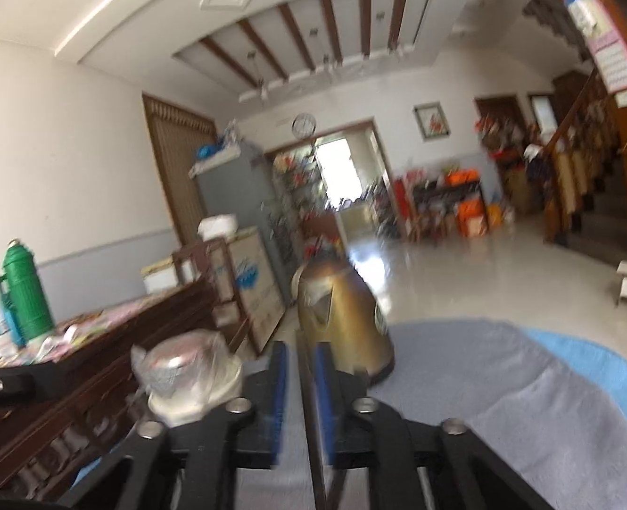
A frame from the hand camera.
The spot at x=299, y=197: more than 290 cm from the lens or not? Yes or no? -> yes
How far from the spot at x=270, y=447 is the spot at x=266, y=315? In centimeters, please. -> 226 cm
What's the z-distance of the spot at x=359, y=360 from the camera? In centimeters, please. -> 43 cm
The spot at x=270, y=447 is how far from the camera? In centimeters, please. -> 6 cm
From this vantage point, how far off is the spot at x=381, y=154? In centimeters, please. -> 413 cm
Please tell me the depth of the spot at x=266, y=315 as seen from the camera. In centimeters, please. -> 225 cm
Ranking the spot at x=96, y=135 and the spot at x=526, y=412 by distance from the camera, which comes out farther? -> the spot at x=96, y=135
